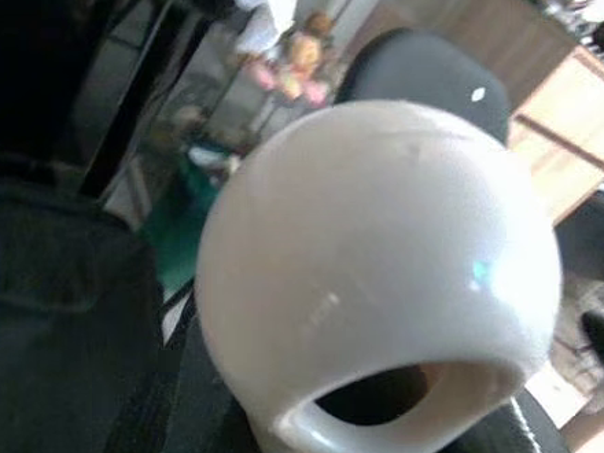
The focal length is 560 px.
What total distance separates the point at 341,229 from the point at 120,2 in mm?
895

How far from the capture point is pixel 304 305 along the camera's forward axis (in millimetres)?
52

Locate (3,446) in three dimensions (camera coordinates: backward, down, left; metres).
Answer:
(-0.542, 0.225, 0.305)

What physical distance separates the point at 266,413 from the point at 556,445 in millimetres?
33

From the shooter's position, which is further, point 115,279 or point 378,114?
point 115,279

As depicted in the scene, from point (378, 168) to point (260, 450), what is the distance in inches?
1.38

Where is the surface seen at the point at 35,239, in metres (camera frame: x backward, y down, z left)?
(-0.795, 0.019, 0.388)

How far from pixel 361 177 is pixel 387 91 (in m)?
0.807

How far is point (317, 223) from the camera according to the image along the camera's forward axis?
53 mm

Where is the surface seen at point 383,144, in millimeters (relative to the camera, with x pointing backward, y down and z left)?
(-53, -7, -7)

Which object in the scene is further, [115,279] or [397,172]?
[115,279]

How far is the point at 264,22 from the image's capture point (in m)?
0.690

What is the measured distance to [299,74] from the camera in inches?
49.29

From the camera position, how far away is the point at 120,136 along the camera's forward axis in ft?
2.966

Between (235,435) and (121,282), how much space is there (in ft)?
2.642

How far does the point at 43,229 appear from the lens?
81.6 centimetres

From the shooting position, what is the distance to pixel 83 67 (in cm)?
89.5

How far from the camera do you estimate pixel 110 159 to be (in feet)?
3.019

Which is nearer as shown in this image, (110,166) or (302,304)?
(302,304)

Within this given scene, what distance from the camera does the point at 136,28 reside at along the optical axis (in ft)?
2.867
